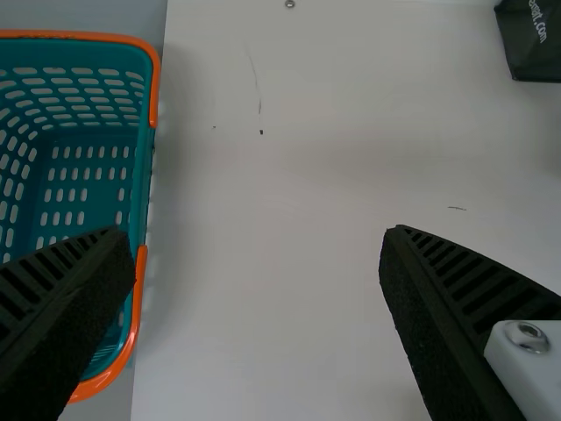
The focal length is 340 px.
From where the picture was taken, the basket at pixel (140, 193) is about 32.9 centimetres away.
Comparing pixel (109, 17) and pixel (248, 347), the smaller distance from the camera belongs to pixel (248, 347).
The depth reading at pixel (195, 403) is 33.2 centimetres.
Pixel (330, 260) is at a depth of 38.3 centimetres.
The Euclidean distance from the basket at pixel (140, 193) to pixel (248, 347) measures 18.9 centimetres.
